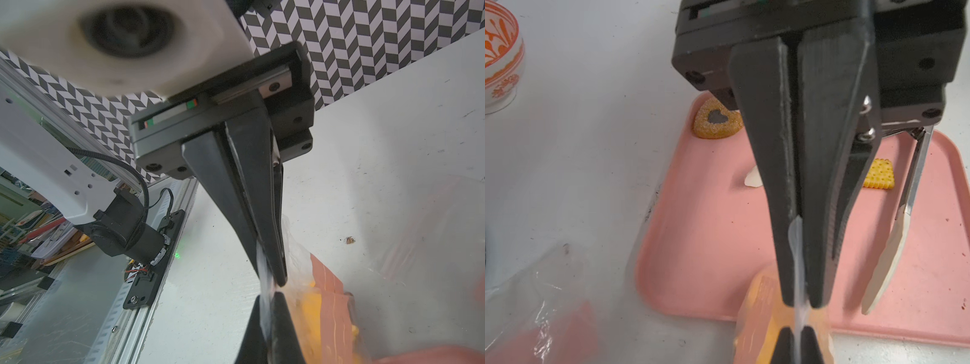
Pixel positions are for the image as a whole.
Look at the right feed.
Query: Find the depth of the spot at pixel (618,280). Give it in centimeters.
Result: Estimated at 24.4 cm.
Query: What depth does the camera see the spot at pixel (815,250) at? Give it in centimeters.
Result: About 8.6 cm from the camera.
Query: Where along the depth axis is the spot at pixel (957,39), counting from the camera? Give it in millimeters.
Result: It's 78 mm away.
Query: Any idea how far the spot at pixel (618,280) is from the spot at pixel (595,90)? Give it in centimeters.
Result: ~20.0 cm
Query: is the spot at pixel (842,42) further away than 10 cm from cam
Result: No.
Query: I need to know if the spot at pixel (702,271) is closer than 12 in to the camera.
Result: Yes.
